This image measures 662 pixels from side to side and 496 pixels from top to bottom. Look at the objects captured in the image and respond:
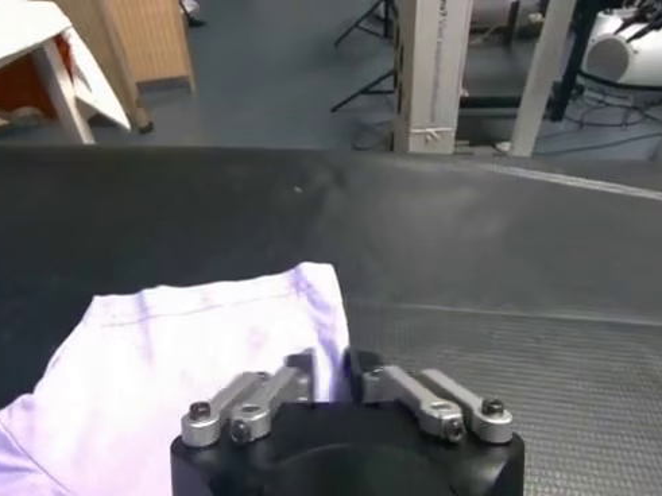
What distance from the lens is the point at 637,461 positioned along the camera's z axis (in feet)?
0.634

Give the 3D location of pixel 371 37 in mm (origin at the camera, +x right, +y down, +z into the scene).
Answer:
(276, -1453, 3089)

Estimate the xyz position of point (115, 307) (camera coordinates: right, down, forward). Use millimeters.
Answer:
(-130, 36, 260)

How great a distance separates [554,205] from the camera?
32.1 centimetres

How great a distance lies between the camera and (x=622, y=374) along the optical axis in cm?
22.4

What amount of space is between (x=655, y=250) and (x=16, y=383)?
384 millimetres

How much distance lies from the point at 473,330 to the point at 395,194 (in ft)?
0.421

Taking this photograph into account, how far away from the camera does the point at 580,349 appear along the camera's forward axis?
0.235m

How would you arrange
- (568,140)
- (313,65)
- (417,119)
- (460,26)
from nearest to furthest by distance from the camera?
(460,26) < (417,119) < (568,140) < (313,65)

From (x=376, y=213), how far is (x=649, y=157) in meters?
1.945

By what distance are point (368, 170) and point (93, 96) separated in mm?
921

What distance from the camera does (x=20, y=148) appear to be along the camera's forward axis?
41.5cm

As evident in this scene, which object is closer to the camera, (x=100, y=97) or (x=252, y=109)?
(x=100, y=97)

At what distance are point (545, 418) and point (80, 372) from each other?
234mm

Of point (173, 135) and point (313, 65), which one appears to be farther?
point (313, 65)

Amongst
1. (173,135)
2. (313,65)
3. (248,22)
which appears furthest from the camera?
(248,22)

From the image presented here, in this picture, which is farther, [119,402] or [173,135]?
[173,135]

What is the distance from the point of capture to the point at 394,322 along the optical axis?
25.2 cm

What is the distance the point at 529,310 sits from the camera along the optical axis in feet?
0.835

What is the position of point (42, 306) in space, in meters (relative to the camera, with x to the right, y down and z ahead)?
(-0.182, 0.037, 0.268)

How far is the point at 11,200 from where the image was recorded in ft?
1.160

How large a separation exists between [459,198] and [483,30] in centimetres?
308.0

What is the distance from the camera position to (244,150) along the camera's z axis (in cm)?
39.6
